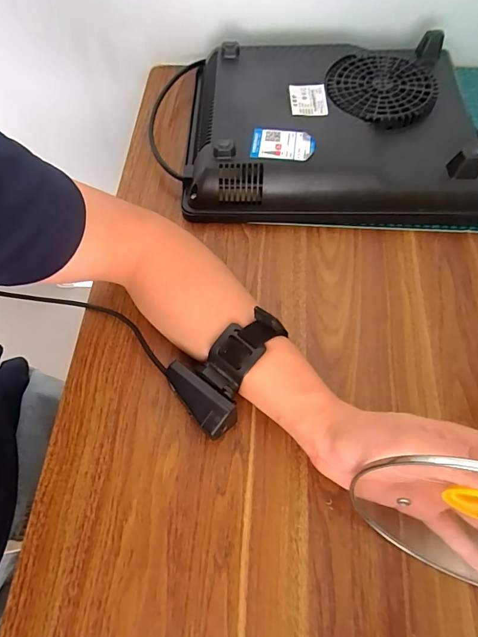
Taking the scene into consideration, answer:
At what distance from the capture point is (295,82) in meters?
0.48

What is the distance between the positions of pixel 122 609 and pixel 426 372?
32.4cm

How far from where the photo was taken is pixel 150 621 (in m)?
0.27

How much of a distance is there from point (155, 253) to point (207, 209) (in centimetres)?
14.0

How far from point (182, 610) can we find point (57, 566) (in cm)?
10.2

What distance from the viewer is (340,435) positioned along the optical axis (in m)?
0.26

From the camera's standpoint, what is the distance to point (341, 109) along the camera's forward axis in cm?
46.4

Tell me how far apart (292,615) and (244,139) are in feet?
1.49

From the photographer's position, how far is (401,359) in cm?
37.2

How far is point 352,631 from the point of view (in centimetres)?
26.8

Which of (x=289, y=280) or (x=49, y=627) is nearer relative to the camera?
(x=49, y=627)

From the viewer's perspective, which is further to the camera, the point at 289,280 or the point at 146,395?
the point at 289,280

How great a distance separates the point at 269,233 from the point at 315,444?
24.8cm

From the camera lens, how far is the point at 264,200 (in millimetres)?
449

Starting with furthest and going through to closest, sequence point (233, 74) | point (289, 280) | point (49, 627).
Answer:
point (233, 74)
point (289, 280)
point (49, 627)

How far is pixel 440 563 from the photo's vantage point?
0.933 feet

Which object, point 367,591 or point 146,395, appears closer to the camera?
point 367,591

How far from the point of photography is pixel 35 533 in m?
0.29

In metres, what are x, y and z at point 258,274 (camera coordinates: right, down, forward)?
(0.020, -0.045, 0.420)

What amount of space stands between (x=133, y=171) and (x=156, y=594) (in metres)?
0.45

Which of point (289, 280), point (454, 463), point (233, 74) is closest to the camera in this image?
point (454, 463)

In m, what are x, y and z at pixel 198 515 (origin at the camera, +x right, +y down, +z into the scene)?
(-0.033, 0.160, 0.300)

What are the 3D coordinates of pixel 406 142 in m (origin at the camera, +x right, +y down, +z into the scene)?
(0.183, -0.191, 0.449)
